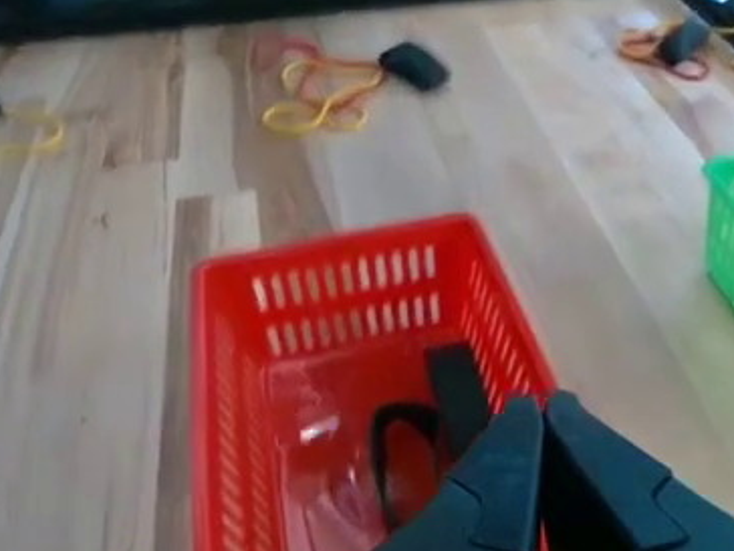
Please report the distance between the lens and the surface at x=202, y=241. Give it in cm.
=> Estimated at 36.5 centimetres.
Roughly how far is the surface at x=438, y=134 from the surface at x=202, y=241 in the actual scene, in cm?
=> roughly 15.7 centimetres
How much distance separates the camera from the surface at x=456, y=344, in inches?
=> Its depth is about 10.5 inches.
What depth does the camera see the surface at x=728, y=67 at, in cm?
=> 45.0 centimetres from the camera.
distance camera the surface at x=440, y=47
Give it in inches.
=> Roughly 19.8 inches from the viewpoint.
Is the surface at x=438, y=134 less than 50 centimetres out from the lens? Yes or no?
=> yes
